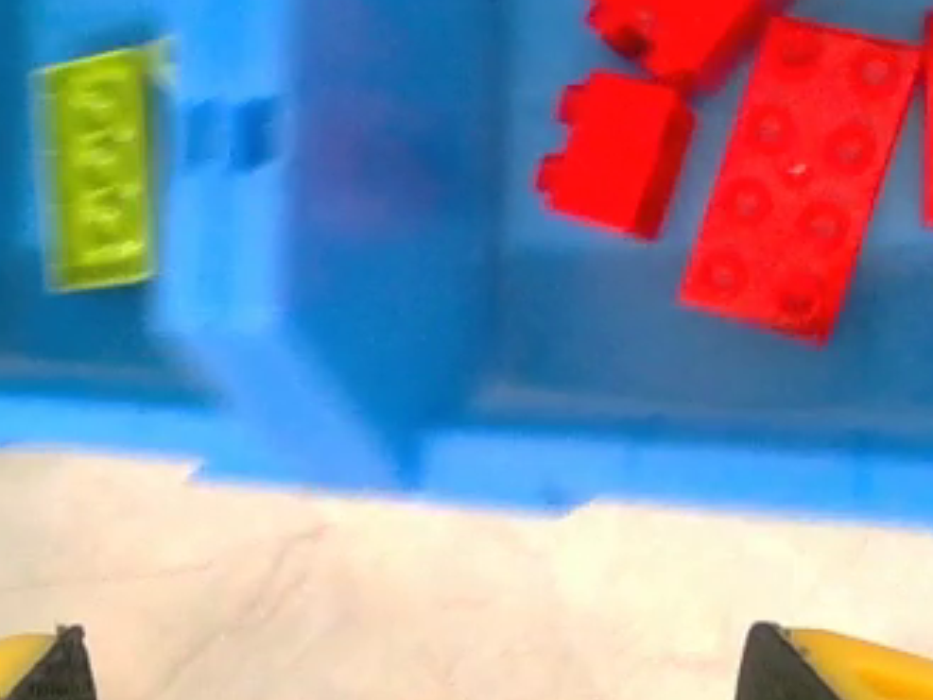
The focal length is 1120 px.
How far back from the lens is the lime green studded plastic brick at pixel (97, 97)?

Close to 30.9 cm.

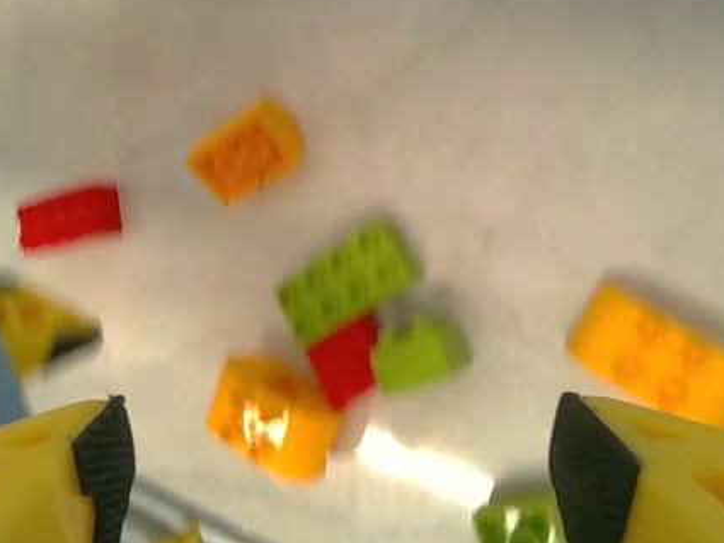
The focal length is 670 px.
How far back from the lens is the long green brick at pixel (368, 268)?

Close to 29.4 cm.

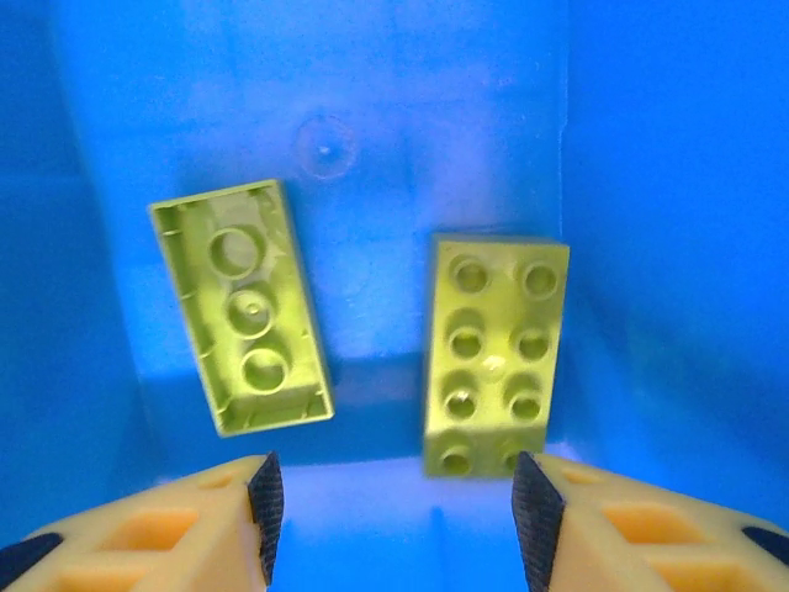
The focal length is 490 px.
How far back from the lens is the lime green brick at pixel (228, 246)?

Close to 11.9 cm.

